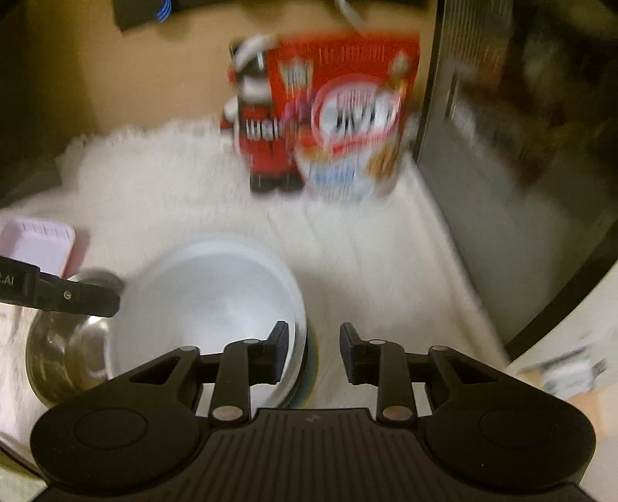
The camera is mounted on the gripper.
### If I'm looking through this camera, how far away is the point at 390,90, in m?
Maybe 0.345 m.

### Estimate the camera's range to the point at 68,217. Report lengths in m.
The point at 68,217 sits about 0.390 m away.

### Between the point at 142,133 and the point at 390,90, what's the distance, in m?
0.439 m

